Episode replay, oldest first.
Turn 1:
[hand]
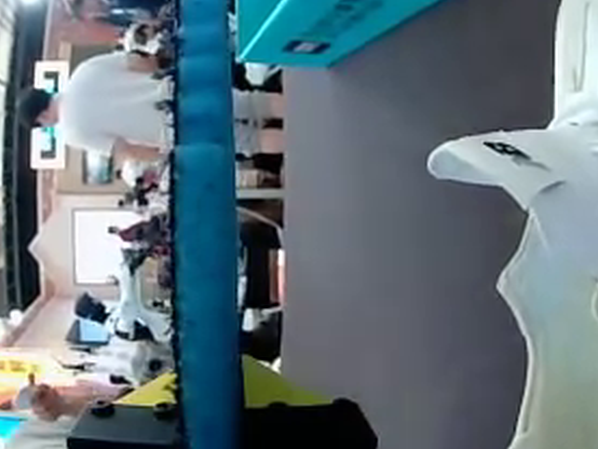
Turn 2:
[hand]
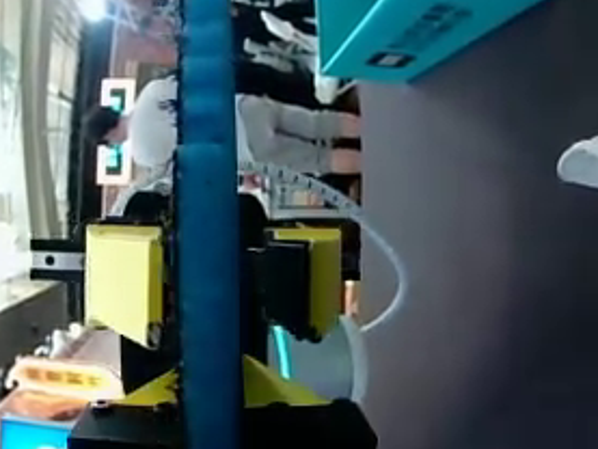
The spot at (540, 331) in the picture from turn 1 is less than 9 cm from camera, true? no
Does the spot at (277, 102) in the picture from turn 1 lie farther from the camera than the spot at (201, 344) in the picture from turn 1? yes
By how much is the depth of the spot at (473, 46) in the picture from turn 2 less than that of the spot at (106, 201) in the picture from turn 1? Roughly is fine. 561 cm
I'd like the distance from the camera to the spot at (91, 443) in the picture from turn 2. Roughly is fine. 7 cm
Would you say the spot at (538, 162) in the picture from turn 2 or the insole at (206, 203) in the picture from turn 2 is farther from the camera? the spot at (538, 162) in the picture from turn 2
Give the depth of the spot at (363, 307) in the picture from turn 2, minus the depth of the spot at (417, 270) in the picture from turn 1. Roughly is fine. 40 cm
